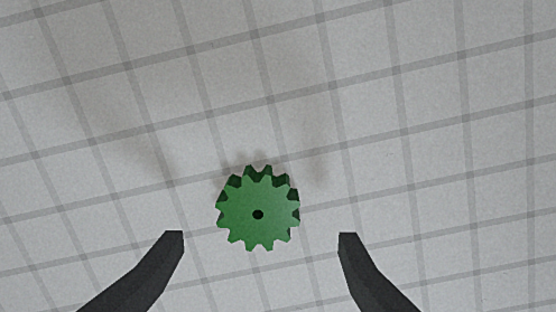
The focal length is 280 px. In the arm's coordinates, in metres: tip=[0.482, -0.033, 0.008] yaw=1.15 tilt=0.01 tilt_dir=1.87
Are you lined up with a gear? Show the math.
Gear: pixel (262, 199)
Where the gripper would land: (263, 220)
Error right in the picture ≈ -0.001 m
Error up in the picture ≈ 0.014 m
Picture right, in the arm's axes = (cos(yaw), sin(yaw)) = (cos(1.15), sin(1.15)) = (0.408, 0.913)
Picture up, in the arm's axes = (-sin(yaw), cos(yaw)) = (-0.913, 0.408)
Move = error right · picture right + error up · picture up = -0.001 · (0.408, 0.913) + 0.014 · (-0.913, 0.408) = (-0.013, 0.005) m
Goal = tip + move = (0.482, -0.033) + (-0.013, 0.005) = (0.469, -0.028) m
Length of the move = √((-0.013)² + 0.005²) = 0.014 m
Lined up (within 0.02 m)? 0.014 < 0.02, so yes
